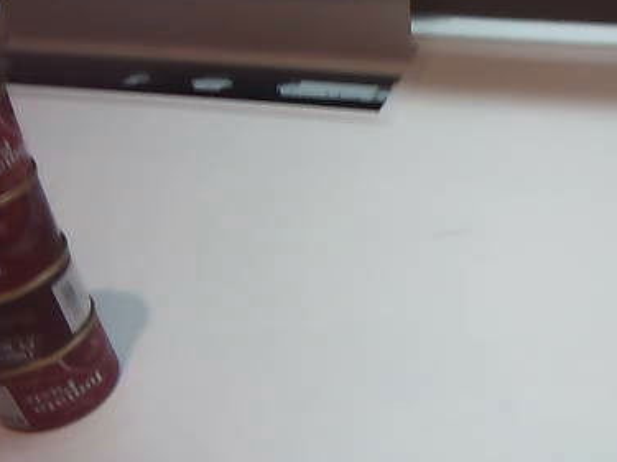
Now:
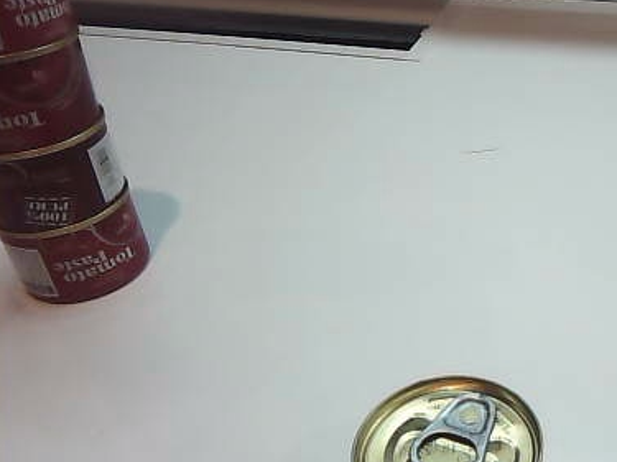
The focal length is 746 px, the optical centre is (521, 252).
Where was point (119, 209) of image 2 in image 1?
[86, 338]
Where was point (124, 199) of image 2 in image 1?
[91, 326]
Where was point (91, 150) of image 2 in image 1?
[55, 286]
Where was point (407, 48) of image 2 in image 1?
[377, 108]
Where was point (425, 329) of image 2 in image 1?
[401, 452]
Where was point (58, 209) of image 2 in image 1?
[24, 347]
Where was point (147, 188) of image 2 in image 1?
[111, 289]
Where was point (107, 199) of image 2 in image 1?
[74, 330]
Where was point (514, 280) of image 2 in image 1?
[489, 389]
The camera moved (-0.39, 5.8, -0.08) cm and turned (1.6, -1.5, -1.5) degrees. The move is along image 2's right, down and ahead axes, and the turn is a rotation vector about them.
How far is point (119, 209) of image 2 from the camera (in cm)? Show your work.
Match in image 1: (86, 338)
Lens distortion: small
Without the rotation = (86, 338) rotated by (-1.6, 1.5, 1.5) degrees = (108, 347)
Disparity in y = 347 - 209 = 138 px
Pixels from centre = 347 - 252 = 95 px
Depth = (focal length · move down - pixels from centre · move ahead) / disparity = (746 · 5.8 - 95 · (-0.08)) / 138 = (4326.8 - (-7.6)) / 138 = 4334.4 / 138 = 31.4 cm
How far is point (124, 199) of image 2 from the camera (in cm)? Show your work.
Match in image 1: (91, 326)
Lens distortion: small
Without the rotation = (91, 326) rotated by (-1.6, 1.5, 1.5) degrees = (113, 335)
Disparity in y = 335 - 199 = 136 px
Pixels from centre = 335 - 252 = 83 px
Depth = (focal length · move down - pixels from centre · move ahead) / disparity = (746 · 5.8 - 83 · (-0.08)) / 136 = (4326.8 - (-6.64)) / 136 = 4333.44 / 136 = 31.9 cm
